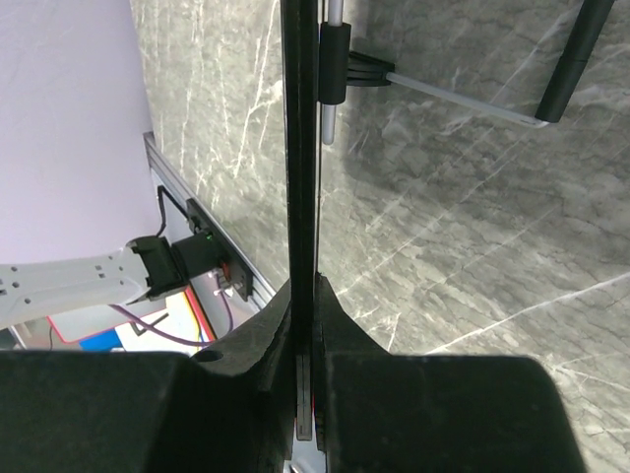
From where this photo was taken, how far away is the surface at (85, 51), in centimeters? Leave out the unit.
59.4
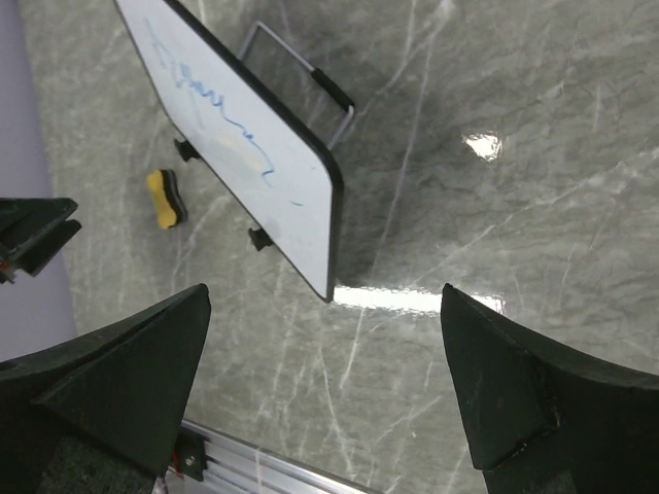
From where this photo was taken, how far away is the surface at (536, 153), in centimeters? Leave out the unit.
28.1
